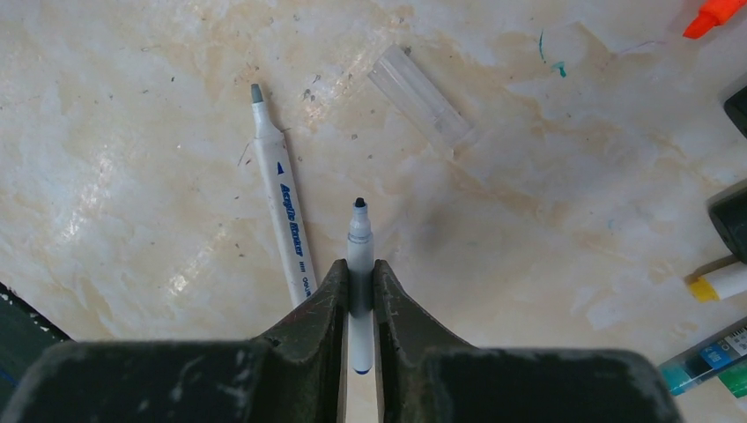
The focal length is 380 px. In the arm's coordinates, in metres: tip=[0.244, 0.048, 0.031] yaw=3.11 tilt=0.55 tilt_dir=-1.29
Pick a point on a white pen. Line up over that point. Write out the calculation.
White pen: pixel (270, 150)
Where the gripper would land: (373, 244)
Offset right in the picture ≈ -0.039 m
Offset up in the picture ≈ 0.042 m
Picture right, in the arm's axes = (cos(yaw), sin(yaw)) = (cos(3.11), sin(3.11)) = (-1.000, 0.032)
Picture up, in the arm's axes = (-sin(yaw), cos(yaw)) = (-0.032, -1.000)
Move = offset right × picture right + offset up × picture up = -0.039 × (-1.000, 0.032) + 0.042 × (-0.032, -1.000) = (0.038, -0.043) m
New position = tip + move = (0.244, 0.048) + (0.038, -0.043) = (0.282, 0.005) m
Distance to move = √(0.038² + (-0.043)²) = 0.057 m
Lined up to begin with (within 0.02 m)? 0.057 ≥ 0.02, so no
